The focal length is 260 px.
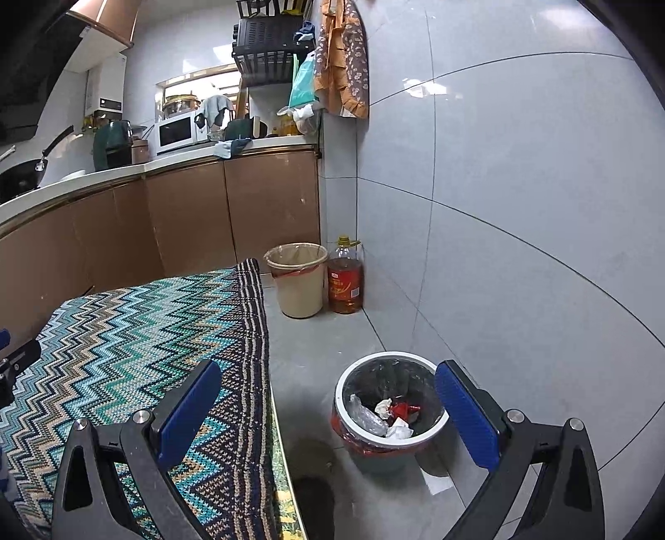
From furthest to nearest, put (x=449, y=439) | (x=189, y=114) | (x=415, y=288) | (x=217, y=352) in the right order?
(x=189, y=114)
(x=415, y=288)
(x=449, y=439)
(x=217, y=352)

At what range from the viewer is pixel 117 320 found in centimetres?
36.7

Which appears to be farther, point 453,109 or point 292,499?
point 453,109

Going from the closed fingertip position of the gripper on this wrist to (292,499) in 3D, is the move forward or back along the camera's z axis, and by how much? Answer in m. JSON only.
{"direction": "forward", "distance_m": 0.033}

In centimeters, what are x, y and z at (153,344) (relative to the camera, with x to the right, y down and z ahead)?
(-26.9, 8.5, 32.2)

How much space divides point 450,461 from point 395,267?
607mm

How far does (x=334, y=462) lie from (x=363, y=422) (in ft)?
0.81

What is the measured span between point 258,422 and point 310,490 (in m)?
0.46

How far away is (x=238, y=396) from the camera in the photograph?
0.818 ft

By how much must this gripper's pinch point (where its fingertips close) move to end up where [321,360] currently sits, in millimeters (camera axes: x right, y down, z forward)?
(-29, 233, 816)

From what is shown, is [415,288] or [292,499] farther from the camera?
[415,288]

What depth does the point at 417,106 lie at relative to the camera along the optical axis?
485 millimetres

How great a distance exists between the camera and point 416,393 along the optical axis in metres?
0.57

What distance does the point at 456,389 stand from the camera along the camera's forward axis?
8.9 cm

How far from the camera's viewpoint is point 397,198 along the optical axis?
2.305 feet

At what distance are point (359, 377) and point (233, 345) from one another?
1.113ft

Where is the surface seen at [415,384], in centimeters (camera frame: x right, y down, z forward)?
(21.2, 23.5, 57.4)

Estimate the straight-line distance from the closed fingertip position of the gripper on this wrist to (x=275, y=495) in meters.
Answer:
0.15

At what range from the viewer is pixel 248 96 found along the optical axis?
4.334 ft

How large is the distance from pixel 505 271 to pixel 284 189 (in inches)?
42.35

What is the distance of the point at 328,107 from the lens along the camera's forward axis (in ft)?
2.70

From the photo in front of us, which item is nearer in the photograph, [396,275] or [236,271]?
[236,271]

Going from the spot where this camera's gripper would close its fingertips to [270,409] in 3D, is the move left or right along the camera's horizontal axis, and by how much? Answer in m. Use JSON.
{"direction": "left", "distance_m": 0.063}

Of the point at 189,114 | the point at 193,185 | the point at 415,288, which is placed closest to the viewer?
the point at 415,288

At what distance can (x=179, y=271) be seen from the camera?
49.64 inches

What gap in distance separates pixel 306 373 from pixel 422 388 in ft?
1.49

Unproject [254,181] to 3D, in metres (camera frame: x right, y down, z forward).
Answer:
(-0.360, -0.520, 1.126)
